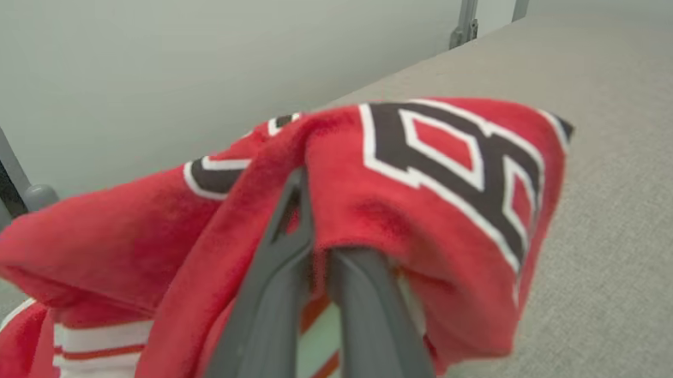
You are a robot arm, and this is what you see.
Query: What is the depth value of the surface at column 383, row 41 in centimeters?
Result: The depth is 96.3 cm.
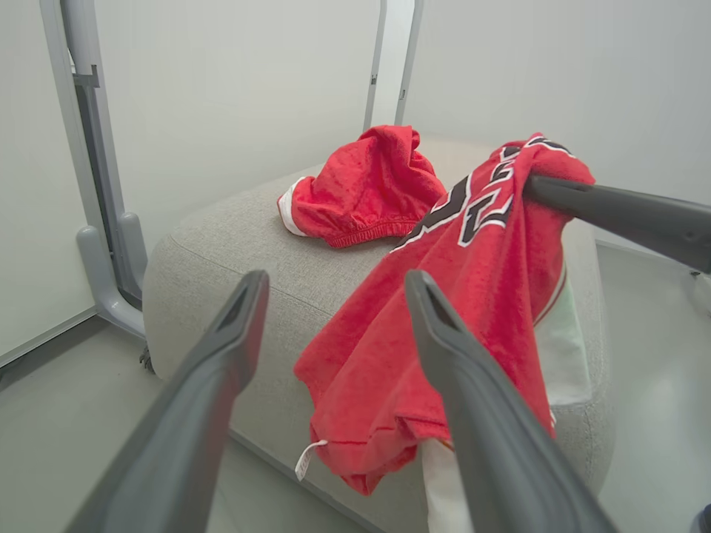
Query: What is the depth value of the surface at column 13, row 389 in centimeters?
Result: The depth is 60.2 cm.
